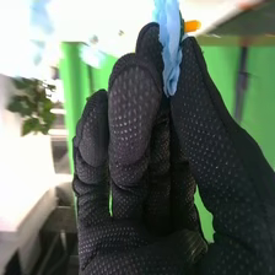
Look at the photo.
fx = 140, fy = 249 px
quick q: the surface at (68, 182) under 2 m from the cam? Return a boolean.
false
Can you tell if the surface at (43, 132) is closer to the camera than the surface at (83, 88)? Return a boolean.
false
How far is the surface at (68, 182) to the surface at (221, 63)?
3.36 m
Is the surface at (252, 88) at less than 0.63 m from the camera? Return a boolean.
false
